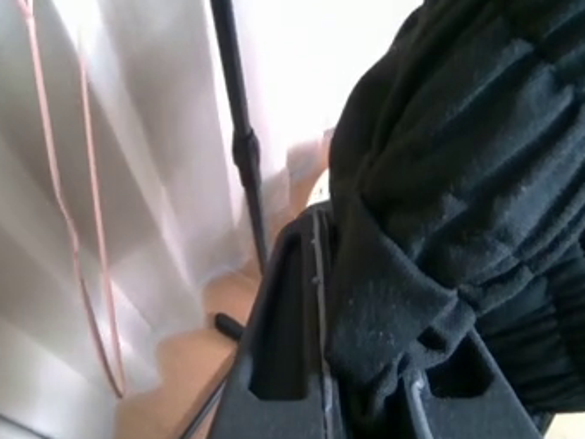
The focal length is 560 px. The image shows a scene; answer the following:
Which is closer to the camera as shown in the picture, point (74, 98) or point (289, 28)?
point (74, 98)

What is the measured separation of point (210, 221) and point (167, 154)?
269 millimetres

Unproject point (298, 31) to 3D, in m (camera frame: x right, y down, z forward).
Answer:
(0.015, -0.410, 1.267)

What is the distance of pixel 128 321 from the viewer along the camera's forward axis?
1252 millimetres

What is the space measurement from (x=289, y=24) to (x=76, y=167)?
1.881 feet

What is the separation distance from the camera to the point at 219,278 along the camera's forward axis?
1.577m

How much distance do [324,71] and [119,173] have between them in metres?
0.742

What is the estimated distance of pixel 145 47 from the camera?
92.1cm

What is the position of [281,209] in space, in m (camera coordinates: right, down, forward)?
(-0.031, -0.026, 1.673)

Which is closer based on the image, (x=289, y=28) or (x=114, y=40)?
(x=114, y=40)

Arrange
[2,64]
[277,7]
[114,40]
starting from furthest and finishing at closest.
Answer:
[277,7], [114,40], [2,64]

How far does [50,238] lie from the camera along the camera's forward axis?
0.937 m

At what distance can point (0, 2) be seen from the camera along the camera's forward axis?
0.637 meters

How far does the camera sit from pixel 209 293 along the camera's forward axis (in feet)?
4.993

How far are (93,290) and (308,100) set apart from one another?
742mm

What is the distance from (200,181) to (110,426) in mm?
655

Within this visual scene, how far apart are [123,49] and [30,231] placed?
32.0 centimetres

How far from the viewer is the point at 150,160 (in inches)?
43.99

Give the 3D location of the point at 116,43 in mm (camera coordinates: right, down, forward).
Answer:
(-272, -270, 894)

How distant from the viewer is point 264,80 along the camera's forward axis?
1227 mm

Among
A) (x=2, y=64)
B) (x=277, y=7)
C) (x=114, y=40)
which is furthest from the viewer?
(x=277, y=7)

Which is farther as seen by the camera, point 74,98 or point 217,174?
point 217,174

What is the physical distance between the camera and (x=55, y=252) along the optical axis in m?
0.950
